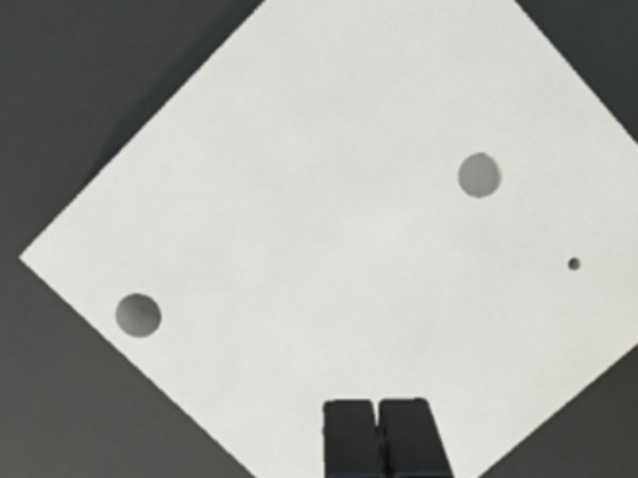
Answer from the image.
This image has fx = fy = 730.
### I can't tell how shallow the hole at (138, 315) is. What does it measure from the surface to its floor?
3.2 cm

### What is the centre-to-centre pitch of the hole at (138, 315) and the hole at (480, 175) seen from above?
15.6 cm

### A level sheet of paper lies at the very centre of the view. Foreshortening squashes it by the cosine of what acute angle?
10°

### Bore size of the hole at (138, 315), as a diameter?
2.0 cm

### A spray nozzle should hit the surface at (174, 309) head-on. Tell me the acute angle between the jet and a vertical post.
0°

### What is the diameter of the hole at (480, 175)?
1.9 cm

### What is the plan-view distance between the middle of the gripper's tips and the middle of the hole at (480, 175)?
6.7 cm

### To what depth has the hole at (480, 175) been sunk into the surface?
1.4 cm

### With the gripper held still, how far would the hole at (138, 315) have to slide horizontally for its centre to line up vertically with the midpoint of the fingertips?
9.2 cm

